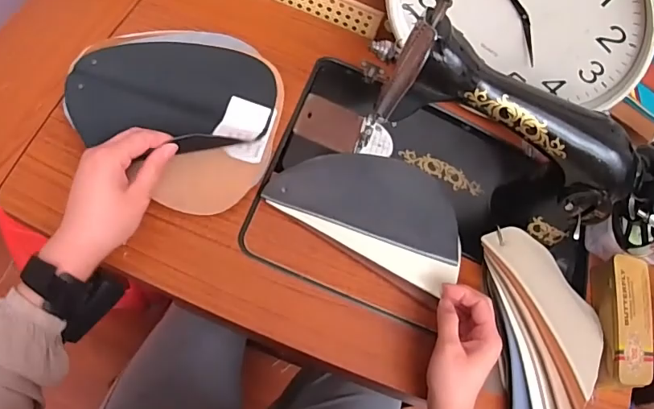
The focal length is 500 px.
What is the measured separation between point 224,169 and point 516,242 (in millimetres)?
318

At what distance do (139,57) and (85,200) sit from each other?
20.9 cm

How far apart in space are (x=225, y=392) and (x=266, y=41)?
47.2 centimetres

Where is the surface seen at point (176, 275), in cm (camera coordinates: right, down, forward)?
(-13.6, 6.6, 43.6)

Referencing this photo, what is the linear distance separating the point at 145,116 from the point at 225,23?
19.2 cm

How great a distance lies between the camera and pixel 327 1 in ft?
2.037

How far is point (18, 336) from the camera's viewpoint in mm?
305

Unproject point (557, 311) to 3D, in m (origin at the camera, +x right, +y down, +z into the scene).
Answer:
(0.255, 0.112, 0.488)

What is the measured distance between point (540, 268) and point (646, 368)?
20.6 cm

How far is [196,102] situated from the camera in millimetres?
485

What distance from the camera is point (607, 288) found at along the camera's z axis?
0.544 m

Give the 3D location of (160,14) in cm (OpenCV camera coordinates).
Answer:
(-20.0, -24.0, 56.4)

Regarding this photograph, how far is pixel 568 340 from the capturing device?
1.561 ft

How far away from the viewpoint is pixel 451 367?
1.370ft

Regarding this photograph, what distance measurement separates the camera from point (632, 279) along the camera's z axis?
537 millimetres

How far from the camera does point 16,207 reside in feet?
1.352

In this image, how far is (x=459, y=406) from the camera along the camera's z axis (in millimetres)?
411
